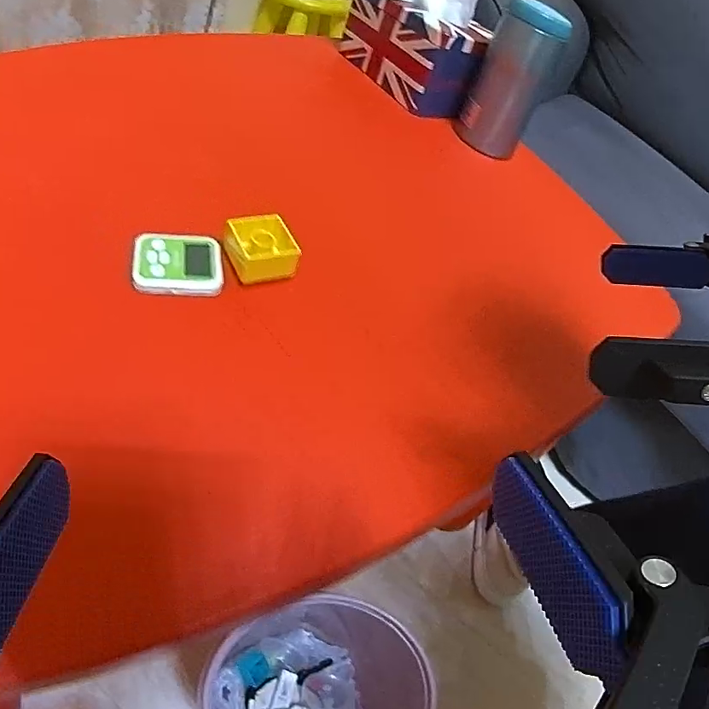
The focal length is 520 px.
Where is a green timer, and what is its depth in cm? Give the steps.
Position in the image: (177, 264)
Opposite edges: (131, 263), (222, 267)
Span in pixels = √((222 − 131)² + (267 − 263)²) = 91 px
True span ≈ 4.9 cm
Distance from the camera = focal length × true span / span in pixels = 520 × 4.9 / 91 = 28.0 cm
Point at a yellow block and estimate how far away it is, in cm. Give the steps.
Position in the image: (264, 249)
Opposite edges: (226, 254), (296, 242)
Span in pixels = √((296 − 226)² + (254 − 242)²) = 71 px
True span ≈ 3.9 cm
Distance from the camera = focal length × true span / span in pixels = 520 × 3.9 / 71 = 28.6 cm
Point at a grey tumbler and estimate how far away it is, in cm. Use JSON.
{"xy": [515, 77], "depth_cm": 40.8}
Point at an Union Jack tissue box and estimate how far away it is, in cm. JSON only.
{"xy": [409, 51], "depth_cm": 46.5}
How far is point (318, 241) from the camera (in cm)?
32.4
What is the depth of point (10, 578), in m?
0.078
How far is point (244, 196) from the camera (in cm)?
34.0
